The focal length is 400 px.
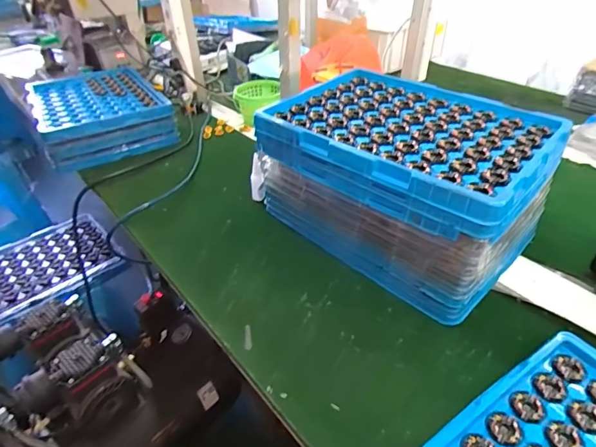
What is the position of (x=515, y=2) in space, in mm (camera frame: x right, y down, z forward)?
(1143, -1163, 2096)

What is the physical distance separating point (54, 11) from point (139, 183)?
0.808 meters

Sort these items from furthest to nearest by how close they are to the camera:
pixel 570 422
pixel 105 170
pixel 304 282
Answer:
pixel 105 170, pixel 304 282, pixel 570 422

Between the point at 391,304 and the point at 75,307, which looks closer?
the point at 391,304

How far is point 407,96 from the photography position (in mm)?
662

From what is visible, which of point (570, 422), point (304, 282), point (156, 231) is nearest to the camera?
point (570, 422)

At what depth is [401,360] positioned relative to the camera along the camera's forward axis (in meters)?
0.485

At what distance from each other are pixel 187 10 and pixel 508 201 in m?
0.965

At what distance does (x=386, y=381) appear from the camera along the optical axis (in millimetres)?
464

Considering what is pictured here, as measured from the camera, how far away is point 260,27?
2.025m

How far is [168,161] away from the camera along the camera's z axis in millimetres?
885

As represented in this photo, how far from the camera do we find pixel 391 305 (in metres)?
0.552

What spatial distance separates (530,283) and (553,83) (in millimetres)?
2005

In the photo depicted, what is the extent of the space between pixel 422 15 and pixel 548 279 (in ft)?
2.395

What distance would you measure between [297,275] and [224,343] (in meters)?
0.151

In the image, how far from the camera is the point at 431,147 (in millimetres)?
525

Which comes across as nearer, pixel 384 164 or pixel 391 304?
pixel 384 164

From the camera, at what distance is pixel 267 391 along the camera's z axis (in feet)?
1.489

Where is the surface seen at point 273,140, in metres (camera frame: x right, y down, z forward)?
(-0.038, -0.125, 0.603)

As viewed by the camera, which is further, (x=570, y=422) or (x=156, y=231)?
(x=156, y=231)

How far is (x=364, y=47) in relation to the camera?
0.948 m

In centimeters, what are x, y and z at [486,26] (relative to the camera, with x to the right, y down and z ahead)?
(104.4, -109.0, 220.9)

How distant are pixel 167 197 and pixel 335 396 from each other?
0.507 metres
